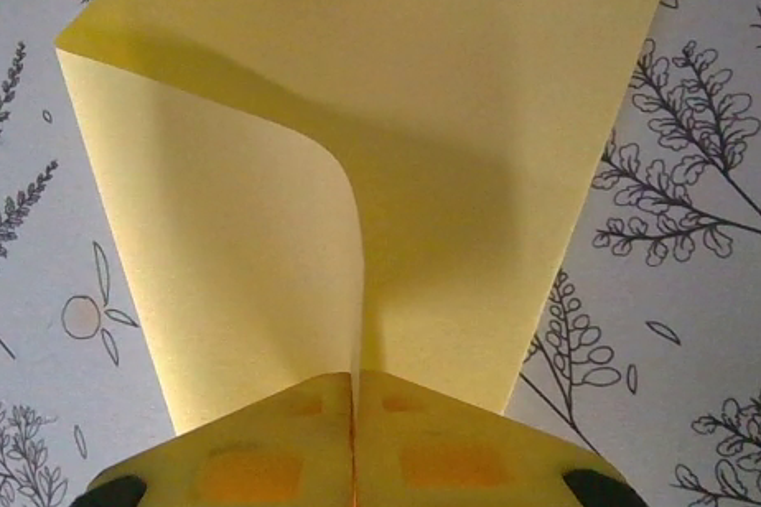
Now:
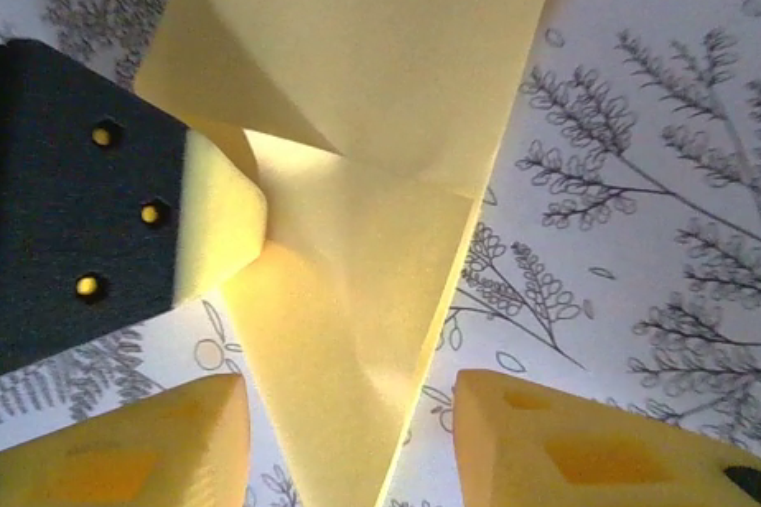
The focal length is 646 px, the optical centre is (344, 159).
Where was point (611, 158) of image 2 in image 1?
[712, 175]
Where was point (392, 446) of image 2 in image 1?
out of view
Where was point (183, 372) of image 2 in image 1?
[41, 335]
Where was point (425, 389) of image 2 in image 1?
hidden
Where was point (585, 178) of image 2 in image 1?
[668, 194]
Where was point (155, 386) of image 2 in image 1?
[2, 343]
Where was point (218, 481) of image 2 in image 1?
on the gripper
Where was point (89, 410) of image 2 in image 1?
out of view
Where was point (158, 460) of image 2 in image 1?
on the gripper
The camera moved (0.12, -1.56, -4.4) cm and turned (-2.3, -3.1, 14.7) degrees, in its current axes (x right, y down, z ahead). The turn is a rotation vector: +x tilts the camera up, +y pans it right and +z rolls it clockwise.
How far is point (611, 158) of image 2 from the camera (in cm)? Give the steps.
Same point in image 1: (712, 175)
Lens distortion: small
Without the rotation = (712, 175) rotated by (2.3, 3.1, -14.7) degrees = (749, 48)
Disparity in x = 749 - 611 = 138 px
Pixels from centre = 749 - 344 = 405 px
Depth = (focal length * move right - pixels from centre * move ahead) / disparity = (646 * 0.12 - 405 * (-4.4)) / 138 = (77.52 - (-1782)) / 138 = 1859.52 / 138 = 13.5 cm
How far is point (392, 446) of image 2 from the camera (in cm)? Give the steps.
Same point in image 1: out of view, so can't triangulate
Depth ~ 14.5 cm
